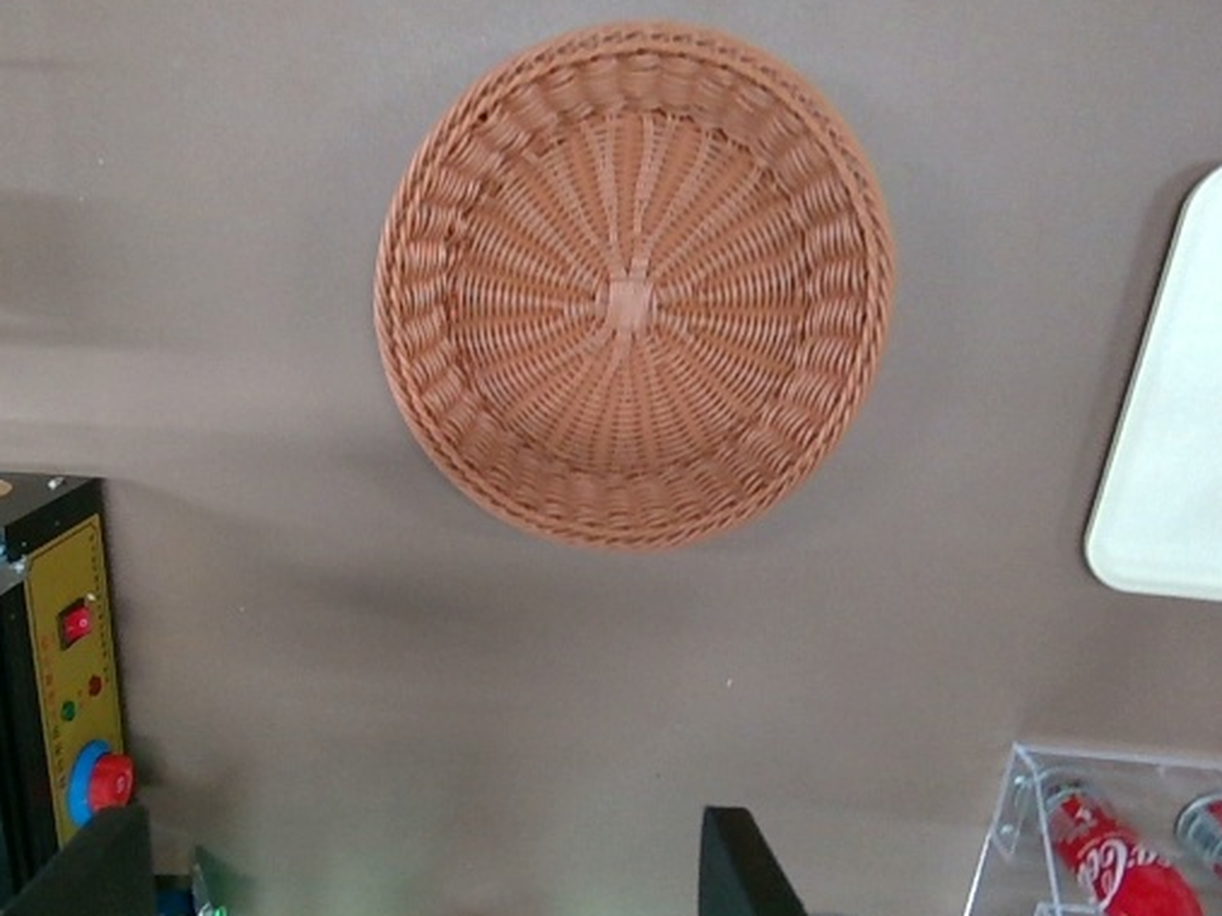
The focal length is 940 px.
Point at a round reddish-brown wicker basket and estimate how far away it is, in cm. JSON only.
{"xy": [632, 304], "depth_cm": 57.7}
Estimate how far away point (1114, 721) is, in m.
0.645
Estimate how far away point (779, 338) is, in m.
0.573
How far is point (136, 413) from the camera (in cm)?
63.3
